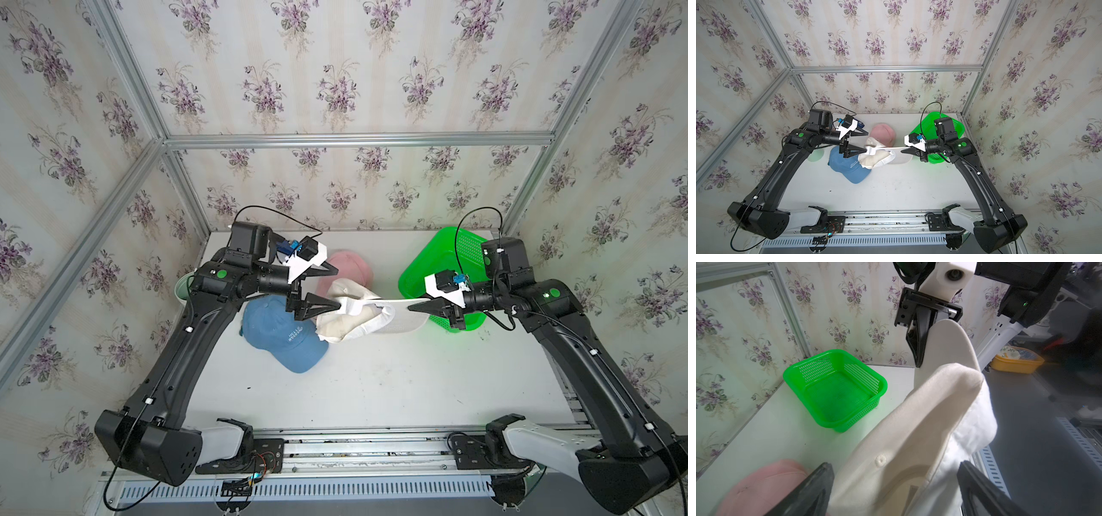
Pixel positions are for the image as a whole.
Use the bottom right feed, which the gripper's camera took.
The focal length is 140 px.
**Estimate the distance between the camera and the spot at (x=748, y=300).
1. 24.6 centimetres 2. 52.5 centimetres**
2. 52.5 centimetres

**For the log: distance between the spot at (x=789, y=363) and the green basket at (x=832, y=352)?
1. 81.6 centimetres 2. 144.8 centimetres 3. 46.0 centimetres 4. 25.9 centimetres**
4. 25.9 centimetres

**The green basket at (x=832, y=352) and the spot at (x=985, y=479): which of them is farther from the lens?
1. the green basket at (x=832, y=352) 2. the spot at (x=985, y=479)**
1. the green basket at (x=832, y=352)

**What margin of depth does the spot at (x=857, y=373) have over the spot at (x=1010, y=502)?
1. 26.4 centimetres 2. 58.1 centimetres**
2. 58.1 centimetres

**Is the spot at (x=825, y=464) farther from the camera than the spot at (x=789, y=363), or is it the other way around?
1. the spot at (x=789, y=363) 2. the spot at (x=825, y=464)**
1. the spot at (x=789, y=363)

**Quick check: how far is the spot at (x=857, y=373) from the spot at (x=985, y=479)?
1. 61.7 centimetres 2. 20.7 centimetres 3. 35.8 centimetres**
1. 61.7 centimetres

